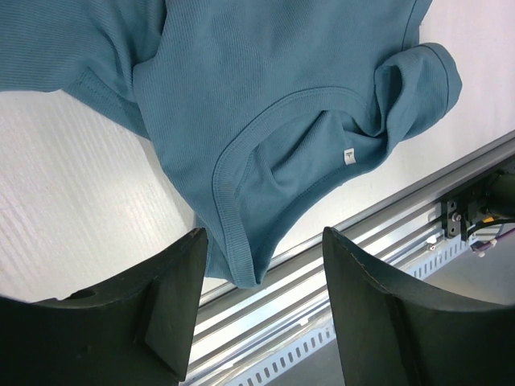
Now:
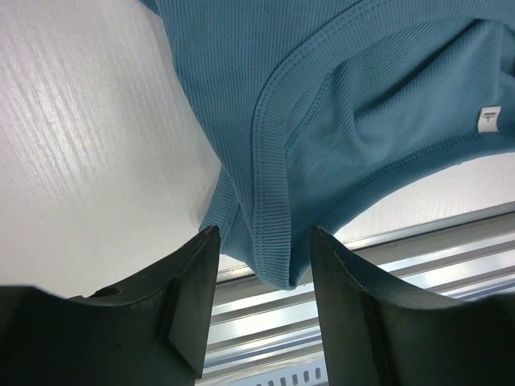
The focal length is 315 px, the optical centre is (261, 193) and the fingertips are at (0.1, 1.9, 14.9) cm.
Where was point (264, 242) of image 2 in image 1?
[235, 260]
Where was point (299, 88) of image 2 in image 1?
[236, 163]
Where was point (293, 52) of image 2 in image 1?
[229, 145]
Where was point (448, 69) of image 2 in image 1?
[317, 136]
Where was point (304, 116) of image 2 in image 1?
[242, 177]
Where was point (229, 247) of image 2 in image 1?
[212, 271]
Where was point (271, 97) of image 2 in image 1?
[220, 171]
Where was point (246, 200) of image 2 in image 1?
[220, 236]
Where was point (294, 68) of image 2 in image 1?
[231, 153]
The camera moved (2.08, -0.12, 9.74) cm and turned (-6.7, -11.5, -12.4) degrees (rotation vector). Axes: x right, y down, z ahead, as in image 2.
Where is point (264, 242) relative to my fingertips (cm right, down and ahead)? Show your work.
Match in image 1: (235, 260)
Lens distortion: small
Corrected for the turn = (235, 260) rotated by (6.7, 11.5, 12.4) degrees = (288, 222)
Parallax in x = 288 - 264 = 24 px
Pixels from centre = 288 - 261 = 27 px
Depth = (focal length * move right - pixels from centre * move ahead) / parallax = (315 * 2.08 - 27 * 9.74) / 24 = (655.2 - 262.98) / 24 = 392.22 / 24 = 16.3 cm
Right of the camera = (x - centre x) * depth / focal length = (264 - 261) * 16.3 / 315 = 0.2 cm
Down from the camera = (y - centre y) * depth / focal length = (242 - 193) * 16.3 / 315 = 2.5 cm
Offset = (right, down, depth) - fingertips = (0.2, 2.5, 16.3) - (0.1, 1.9, 14.9) = (0.1, 0.6, 1.4) cm
Between the fingers? maybe
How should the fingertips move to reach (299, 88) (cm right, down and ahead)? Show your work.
Match in image 1: (236, 163)
Lens distortion: small
Corrected for the turn = (236, 163) rotated by (6.7, 11.5, 12.4) degrees = (310, 127)
Parallax in y = 127 - 88 = 39 px
Pixels from centre = 127 - 193 = -66 px
Depth = (focal length * move down - pixels from centre * move ahead) / parallax = (315 * (-0.12) - (-66) * 9.74) / 39 = (-37.8 - (-642.84)) / 39 = 605.04 / 39 = 15.5 cm
Right of the camera = (x - centre x) * depth / focal length = (299 - 261) * 15.5 / 315 = 1.9 cm
Down from the camera = (y - centre y) * depth / focal length = (88 - 193) * 15.5 / 315 = -5.2 cm
Offset = (right, down, depth) - fingertips = (1.9, -5.2, 15.5) - (0.1, 1.9, 14.9) = (1.8, -7.1, 0.6) cm
Between the fingers? no
